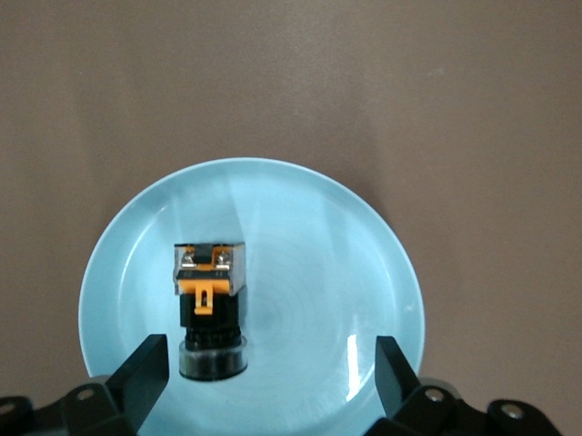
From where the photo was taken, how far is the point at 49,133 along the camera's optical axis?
0.632 ft

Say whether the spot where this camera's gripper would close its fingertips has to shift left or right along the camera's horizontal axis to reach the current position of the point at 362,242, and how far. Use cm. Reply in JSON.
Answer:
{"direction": "right", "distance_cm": 4.7}

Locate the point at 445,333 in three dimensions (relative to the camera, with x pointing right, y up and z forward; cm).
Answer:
(8.8, -6.5, 20.4)

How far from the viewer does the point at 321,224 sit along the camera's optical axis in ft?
0.63

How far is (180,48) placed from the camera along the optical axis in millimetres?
186

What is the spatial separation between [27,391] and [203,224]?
152mm

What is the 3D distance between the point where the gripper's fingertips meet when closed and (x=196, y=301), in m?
0.04

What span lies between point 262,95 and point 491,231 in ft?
0.48

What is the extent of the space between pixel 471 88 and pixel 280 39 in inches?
4.13

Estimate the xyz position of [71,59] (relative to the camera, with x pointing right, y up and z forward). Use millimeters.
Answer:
(-120, 87, 188)

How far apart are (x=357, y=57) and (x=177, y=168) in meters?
0.11

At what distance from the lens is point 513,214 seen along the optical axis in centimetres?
19.5

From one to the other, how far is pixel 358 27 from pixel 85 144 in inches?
6.35

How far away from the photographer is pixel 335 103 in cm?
18.9

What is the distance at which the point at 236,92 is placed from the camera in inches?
7.43

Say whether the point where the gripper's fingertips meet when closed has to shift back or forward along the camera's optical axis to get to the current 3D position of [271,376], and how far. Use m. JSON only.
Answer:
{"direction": "forward", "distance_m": 0.039}

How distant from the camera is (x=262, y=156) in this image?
0.635ft

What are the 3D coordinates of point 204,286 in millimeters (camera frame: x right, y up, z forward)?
(-43, -31, 168)

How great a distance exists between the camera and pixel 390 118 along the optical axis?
0.19 m

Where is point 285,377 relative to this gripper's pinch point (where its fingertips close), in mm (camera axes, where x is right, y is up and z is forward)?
(5, -28, 39)

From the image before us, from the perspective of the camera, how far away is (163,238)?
0.643 feet

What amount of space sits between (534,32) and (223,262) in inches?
7.84
